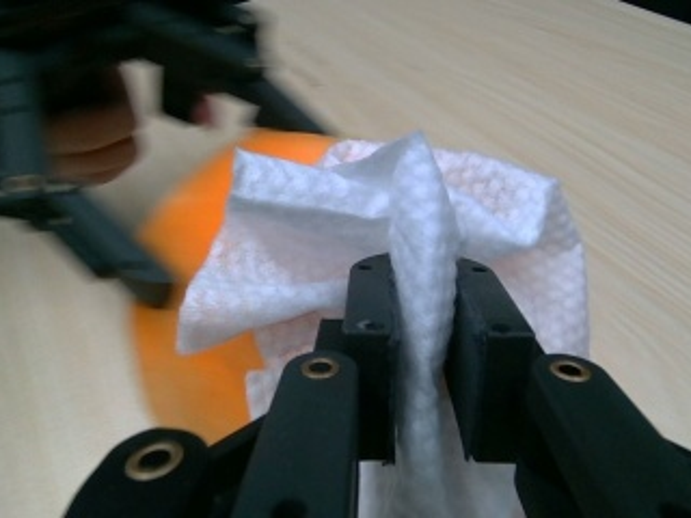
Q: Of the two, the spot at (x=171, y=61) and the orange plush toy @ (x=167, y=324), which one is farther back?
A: The spot at (x=171, y=61)
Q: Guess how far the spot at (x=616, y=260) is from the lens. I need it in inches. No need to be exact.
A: About 9 inches
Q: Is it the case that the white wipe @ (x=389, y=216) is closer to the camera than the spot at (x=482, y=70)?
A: Yes
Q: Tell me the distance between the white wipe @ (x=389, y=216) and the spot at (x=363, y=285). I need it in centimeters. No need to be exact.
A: About 2 centimeters
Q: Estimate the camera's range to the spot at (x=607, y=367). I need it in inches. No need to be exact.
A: About 8 inches
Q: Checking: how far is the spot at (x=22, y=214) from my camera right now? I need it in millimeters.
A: About 134 millimeters
